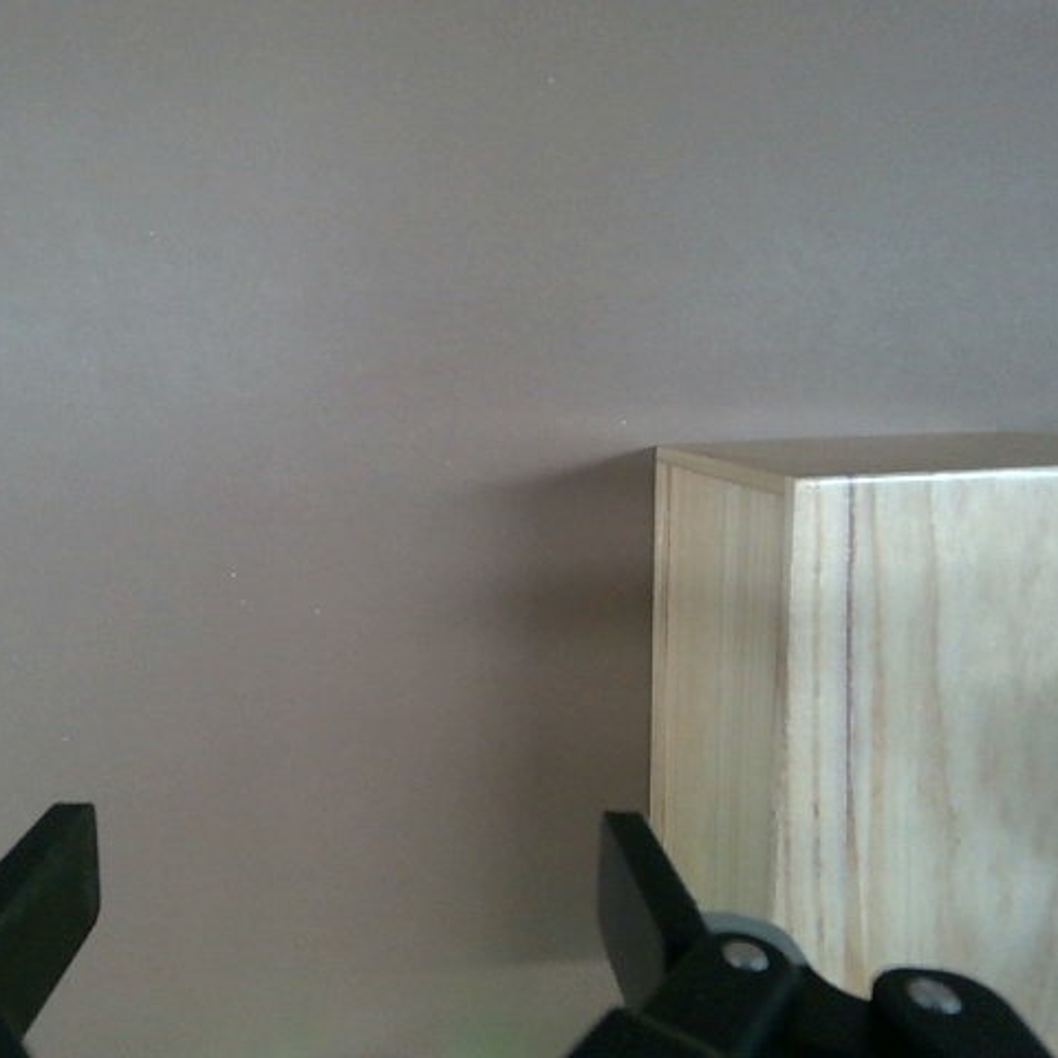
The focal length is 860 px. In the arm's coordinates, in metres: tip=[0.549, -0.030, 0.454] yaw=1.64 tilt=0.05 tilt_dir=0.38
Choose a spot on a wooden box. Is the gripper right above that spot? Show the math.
Wooden box: pixel (878, 649)
Spot straight below the gripper: (380, 539)
Error right in the image ≈ 0.247 m
Error up in the image ≈ -0.032 m
Image right, in the arm's axes = (cos(yaw), sin(yaw)) = (cos(1.64), sin(1.64)) = (-0.069, 0.998)
Image up, in the arm's axes = (-sin(yaw), cos(yaw)) = (-0.998, -0.069)
Move = error right × image right + error up × image up = 0.247 × (-0.069, 0.998) + (-0.032) × (-0.998, -0.069) = (0.015, 0.249) m
Goal = tip + move = (0.549, -0.030) + (0.015, 0.249) = (0.564, 0.219) m
Distance to move = √(0.015² + 0.249²) = 0.249 m
Lined up (within 0.02 m)? 0.249 ≥ 0.02, so no
